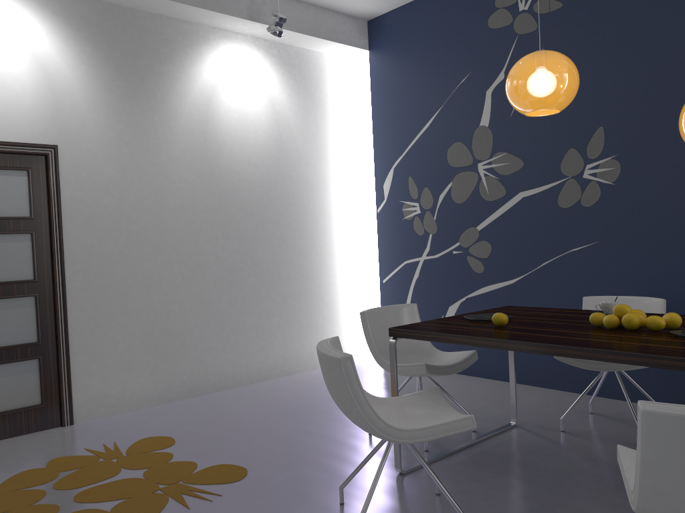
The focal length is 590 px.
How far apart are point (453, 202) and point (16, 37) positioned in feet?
12.0

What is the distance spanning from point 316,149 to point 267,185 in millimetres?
727

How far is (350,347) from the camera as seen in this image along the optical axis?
6228 mm

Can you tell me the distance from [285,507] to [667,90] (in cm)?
357

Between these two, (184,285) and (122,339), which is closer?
(122,339)

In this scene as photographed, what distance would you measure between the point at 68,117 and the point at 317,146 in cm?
238

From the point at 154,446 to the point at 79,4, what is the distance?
129 inches

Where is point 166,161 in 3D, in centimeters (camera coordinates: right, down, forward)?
(-145, -78, 490)

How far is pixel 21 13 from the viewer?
4.19 metres

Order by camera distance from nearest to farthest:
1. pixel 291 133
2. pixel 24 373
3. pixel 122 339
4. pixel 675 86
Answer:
1. pixel 675 86
2. pixel 24 373
3. pixel 122 339
4. pixel 291 133

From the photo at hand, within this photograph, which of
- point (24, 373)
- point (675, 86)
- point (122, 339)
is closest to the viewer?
point (675, 86)

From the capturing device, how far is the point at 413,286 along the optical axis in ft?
18.9

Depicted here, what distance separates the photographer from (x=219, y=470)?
332cm

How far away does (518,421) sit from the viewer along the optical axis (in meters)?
3.96

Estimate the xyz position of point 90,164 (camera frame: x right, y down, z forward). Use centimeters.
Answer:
(-191, -70, 449)

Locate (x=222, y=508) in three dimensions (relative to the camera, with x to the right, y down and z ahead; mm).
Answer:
(-574, 1207, 2836)

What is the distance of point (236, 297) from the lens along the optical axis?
5321 millimetres

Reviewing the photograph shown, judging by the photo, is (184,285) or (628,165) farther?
(184,285)

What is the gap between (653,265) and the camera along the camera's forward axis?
4107 mm

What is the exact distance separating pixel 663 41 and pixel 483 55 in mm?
1444

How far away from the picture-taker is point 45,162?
430 cm

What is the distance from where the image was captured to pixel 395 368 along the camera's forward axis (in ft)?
10.2

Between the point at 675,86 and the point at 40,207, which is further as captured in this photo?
the point at 40,207
